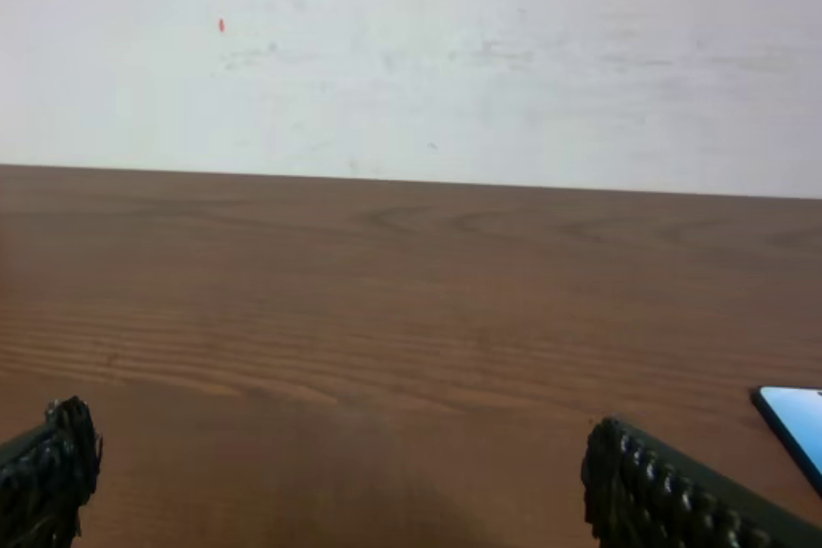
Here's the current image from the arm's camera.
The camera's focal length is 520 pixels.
### How far must I translate sideways so my jaws align with the phone at (806, 413) (inches)? Return JSON. Count right as positive.
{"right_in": 10.9}

### What distance separates the phone at (806, 413) from the camera (inches)? Return JSON.
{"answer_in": 12.0}

